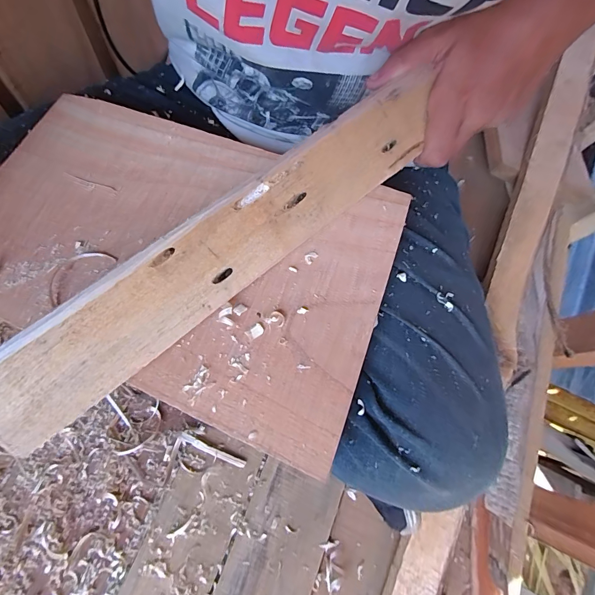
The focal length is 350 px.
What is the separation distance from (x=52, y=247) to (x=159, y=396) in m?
0.141

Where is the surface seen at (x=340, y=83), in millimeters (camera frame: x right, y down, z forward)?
(34, -176, 279)

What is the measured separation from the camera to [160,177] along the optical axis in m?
0.269

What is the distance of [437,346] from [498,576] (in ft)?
0.888

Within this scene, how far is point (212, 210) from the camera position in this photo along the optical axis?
0.704 feet

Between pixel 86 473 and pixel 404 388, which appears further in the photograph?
pixel 86 473

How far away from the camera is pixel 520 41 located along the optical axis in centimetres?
23.3

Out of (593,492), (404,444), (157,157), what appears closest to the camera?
(404,444)

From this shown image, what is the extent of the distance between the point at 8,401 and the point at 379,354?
0.228 metres

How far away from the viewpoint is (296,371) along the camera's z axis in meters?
0.231

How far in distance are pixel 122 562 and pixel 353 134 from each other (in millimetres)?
471

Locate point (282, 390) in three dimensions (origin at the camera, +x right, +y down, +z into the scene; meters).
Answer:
(-0.011, 0.056, 0.228)

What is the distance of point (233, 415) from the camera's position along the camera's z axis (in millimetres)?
221

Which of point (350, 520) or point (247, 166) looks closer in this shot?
point (247, 166)

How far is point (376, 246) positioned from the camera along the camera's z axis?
262mm

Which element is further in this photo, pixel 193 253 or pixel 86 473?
pixel 86 473

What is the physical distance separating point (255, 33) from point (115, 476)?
46.2 cm

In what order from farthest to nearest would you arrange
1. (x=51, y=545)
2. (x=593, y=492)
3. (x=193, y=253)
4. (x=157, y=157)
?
(x=593, y=492) > (x=51, y=545) > (x=157, y=157) > (x=193, y=253)

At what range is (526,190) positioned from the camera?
481 millimetres

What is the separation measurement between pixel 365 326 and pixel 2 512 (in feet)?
1.465

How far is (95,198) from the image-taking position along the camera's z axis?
26.1 cm

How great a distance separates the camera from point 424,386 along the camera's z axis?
24.2 cm

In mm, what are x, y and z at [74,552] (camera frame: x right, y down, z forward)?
(-237, 266, 380)
